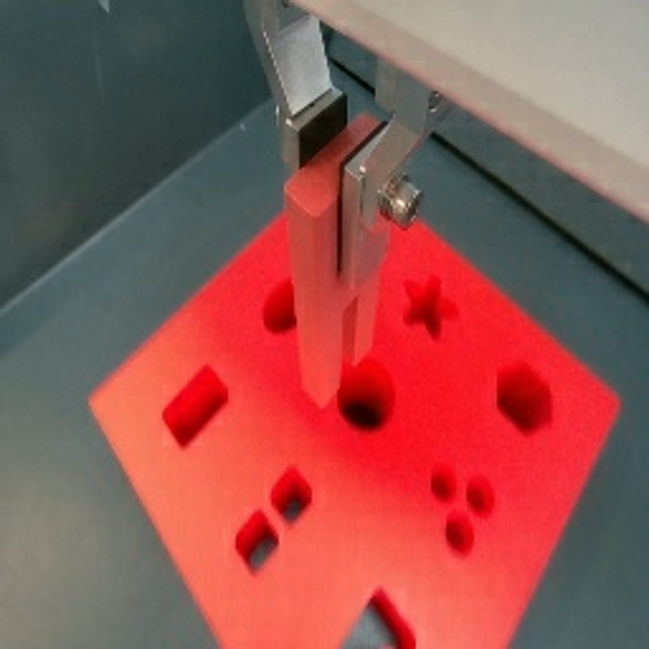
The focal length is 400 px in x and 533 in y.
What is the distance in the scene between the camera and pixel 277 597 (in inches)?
7.66

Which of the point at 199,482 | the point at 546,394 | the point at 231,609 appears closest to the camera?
the point at 231,609

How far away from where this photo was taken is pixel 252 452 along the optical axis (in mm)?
224

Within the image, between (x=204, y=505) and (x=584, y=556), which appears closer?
(x=204, y=505)

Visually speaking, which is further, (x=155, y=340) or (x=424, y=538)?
(x=155, y=340)

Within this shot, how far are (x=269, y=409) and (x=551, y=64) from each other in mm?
197

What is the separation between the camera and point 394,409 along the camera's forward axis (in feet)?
0.769

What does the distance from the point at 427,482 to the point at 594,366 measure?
18.0cm

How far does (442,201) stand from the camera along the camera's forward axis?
1.219ft

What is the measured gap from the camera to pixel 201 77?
0.373m

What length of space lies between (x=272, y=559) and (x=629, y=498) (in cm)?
24.1

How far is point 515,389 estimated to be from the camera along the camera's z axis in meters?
0.259

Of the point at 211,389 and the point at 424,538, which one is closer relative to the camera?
the point at 424,538

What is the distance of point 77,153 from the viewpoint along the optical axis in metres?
0.323

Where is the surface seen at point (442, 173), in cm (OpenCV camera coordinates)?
(12.3, -11.1, 38.7)

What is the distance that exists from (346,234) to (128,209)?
30.6 cm

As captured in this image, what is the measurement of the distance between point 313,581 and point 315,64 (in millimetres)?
174

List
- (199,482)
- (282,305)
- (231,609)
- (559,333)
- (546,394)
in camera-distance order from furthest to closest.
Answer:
(559,333) → (282,305) → (546,394) → (199,482) → (231,609)

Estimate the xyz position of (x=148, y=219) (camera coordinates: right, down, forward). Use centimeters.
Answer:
(-15.6, -7.3, 36.3)

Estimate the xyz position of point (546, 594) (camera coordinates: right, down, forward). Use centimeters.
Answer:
(14.0, 12.4, 23.9)

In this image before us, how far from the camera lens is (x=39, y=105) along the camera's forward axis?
0.295 m

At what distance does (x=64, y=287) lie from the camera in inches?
13.07

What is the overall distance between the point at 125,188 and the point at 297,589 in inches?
11.89
